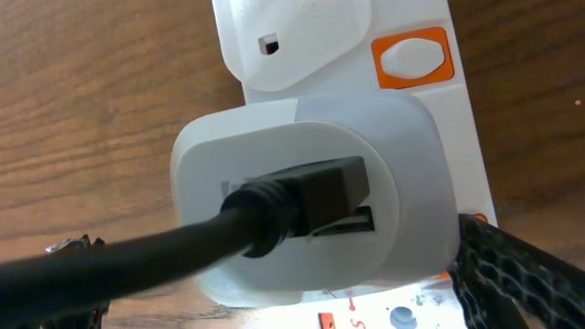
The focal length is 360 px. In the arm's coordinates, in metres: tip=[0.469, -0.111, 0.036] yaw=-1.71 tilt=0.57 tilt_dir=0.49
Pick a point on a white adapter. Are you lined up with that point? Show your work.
White adapter: pixel (239, 151)
Where the gripper would land: (258, 259)
Offset right in the image ~ 0.000 m
Offset up in the image ~ 0.028 m
Image right, in the arm's axes = (cos(yaw), sin(yaw)) = (cos(-1.71), sin(-1.71)) = (-0.139, -0.990)
Image up, in the arm's axes = (-sin(yaw), cos(yaw)) = (0.990, -0.139)
Move = offset right * image right + offset up * image up = 0.000 * (-0.139, -0.990) + 0.028 * (0.990, -0.139) = (0.028, -0.004) m
Goal = tip + move = (0.469, -0.111) + (0.028, -0.004) = (0.497, -0.115) m
Distance to move = sqrt(0.028**2 + (-0.004)**2) = 0.028 m
Lined up (within 0.02 m)? 0.028 >= 0.02, so no
